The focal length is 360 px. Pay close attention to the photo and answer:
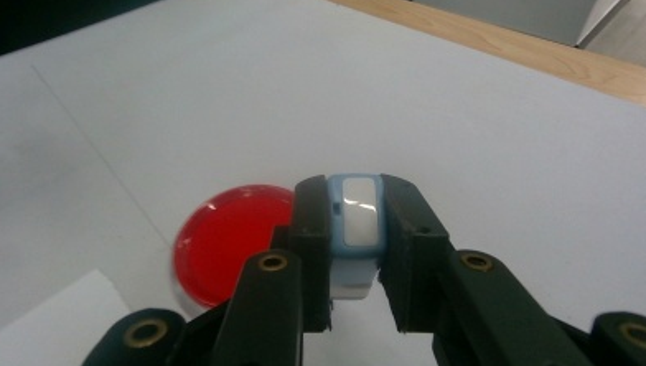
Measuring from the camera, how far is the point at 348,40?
351 mm

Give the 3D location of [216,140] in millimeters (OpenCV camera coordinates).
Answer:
(-78, -31, 261)

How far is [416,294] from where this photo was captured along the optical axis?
76 mm

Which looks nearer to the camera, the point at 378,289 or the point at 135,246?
the point at 378,289

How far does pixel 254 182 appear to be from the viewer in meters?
0.230

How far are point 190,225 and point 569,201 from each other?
8.32 inches

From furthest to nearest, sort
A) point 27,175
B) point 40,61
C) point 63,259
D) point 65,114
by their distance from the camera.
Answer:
point 40,61
point 65,114
point 27,175
point 63,259

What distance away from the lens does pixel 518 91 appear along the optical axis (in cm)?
27.5

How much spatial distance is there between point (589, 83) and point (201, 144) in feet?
1.069

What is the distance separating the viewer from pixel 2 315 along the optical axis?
0.180 metres

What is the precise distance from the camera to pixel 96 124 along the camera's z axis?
0.939 ft

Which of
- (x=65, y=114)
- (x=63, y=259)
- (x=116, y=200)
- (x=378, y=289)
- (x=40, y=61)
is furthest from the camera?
(x=40, y=61)

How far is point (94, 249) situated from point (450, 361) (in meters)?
0.206

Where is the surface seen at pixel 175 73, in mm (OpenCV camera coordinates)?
(-137, -102, 332)

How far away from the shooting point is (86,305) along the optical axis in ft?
0.588

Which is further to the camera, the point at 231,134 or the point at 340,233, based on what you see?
the point at 231,134

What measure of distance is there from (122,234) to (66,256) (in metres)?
0.031

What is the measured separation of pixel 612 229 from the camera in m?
0.188

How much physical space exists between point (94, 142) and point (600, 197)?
34.0 cm

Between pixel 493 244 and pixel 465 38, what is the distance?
266mm

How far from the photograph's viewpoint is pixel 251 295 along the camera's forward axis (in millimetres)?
61

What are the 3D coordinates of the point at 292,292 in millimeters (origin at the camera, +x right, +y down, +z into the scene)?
(-5, 19, 62)

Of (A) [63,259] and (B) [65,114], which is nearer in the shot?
(A) [63,259]
